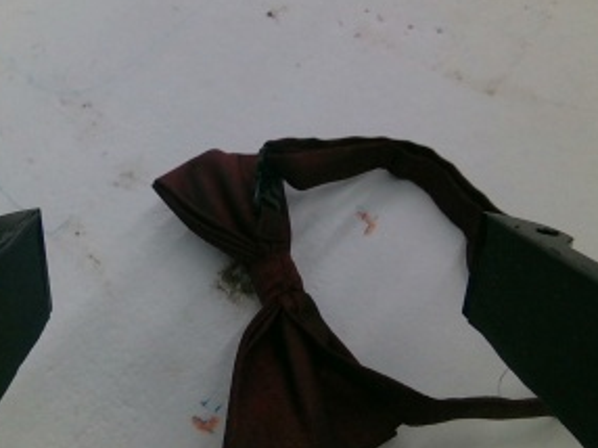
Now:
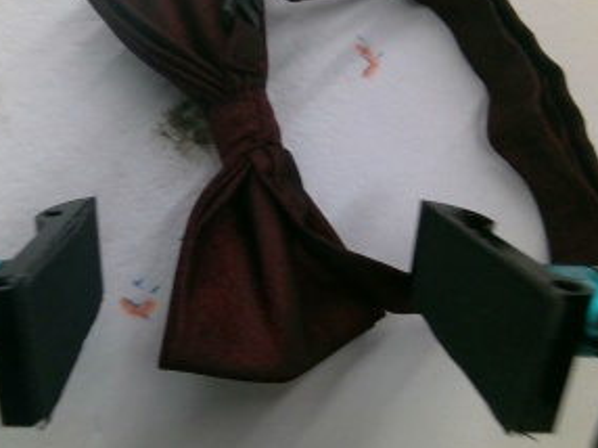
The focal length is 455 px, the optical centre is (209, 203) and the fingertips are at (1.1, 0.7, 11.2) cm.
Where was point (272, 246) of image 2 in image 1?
[301, 365]
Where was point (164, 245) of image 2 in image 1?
[223, 373]
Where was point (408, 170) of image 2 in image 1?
[410, 303]
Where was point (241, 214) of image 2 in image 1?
[276, 343]
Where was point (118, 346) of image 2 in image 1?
out of view
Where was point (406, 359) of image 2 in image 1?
out of view
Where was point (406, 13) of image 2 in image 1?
[392, 186]
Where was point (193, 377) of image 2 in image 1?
out of view
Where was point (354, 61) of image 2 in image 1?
[356, 224]
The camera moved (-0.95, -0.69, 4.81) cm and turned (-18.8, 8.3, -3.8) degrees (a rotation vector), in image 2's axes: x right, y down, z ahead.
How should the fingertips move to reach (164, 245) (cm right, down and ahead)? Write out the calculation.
Same point in image 1: (223, 373)
Lens distortion: small
Without the rotation = (223, 373) rotated by (18.8, -8.3, 3.8) degrees = (152, 215)
Shift in y = 215 − 245 = -30 px
Pixels from centre = 215 − 203 = 12 px
Depth = (focal length × move down − pixels from centre × move ahead) ÷ shift = (455 × (-0.69) − 12 × 4.81) ÷ (-30) = (-313.95 − 57.72) ÷ (-30) = -371.67 ÷ (-30) = 12.4 cm
Right of the camera = (x − centre x) × depth ÷ focal length = (164 − 209) × 12.4 ÷ 455 = -1.2 cm
Down from the camera = (y − centre y) × depth ÷ focal length = (245 − 203) × 12.4 ÷ 455 = 1.1 cm
Offset = (right, down, depth) − fingertips = (-1.2, 1.1, 12.4) − (1.1, 0.7, 11.2) = (-2.3, 0.4, 1.2) cm
Is that point where the fingertips would close? maybe
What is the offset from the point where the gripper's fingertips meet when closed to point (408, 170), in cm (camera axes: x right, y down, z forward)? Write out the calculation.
Same point in image 1: (410, 303)
Lens distortion: small
Without the rotation = (410, 303) rotated by (18.8, -8.3, 3.8) degrees = (330, 161)
Shift in x = 330 − 408 = -78 px
Pixels from centre = 330 − 209 = 121 px
Depth = (focal length × move right − pixels from centre × move ahead) ÷ shift = (455 × (-0.95) − 121 × 4.81) ÷ (-78) = (-432.25 − 582.01) ÷ (-78) = -1014.26 ÷ (-78) = 13.0 cm
Right of the camera = (x − centre x) × depth ÷ focal length = (408 − 209) × 13.0 ÷ 455 = 5.7 cm
Down from the camera = (y − centre y) × depth ÷ focal length = (170 − 203) × 13.0 ÷ 455 = -0.9 cm
Offset = (right, down, depth) − fingertips = (5.7, -0.9, 13.0) − (1.1, 0.7, 11.2) = (4.6, -1.6, 1.8) cm
Is that point where the fingertips would close? no
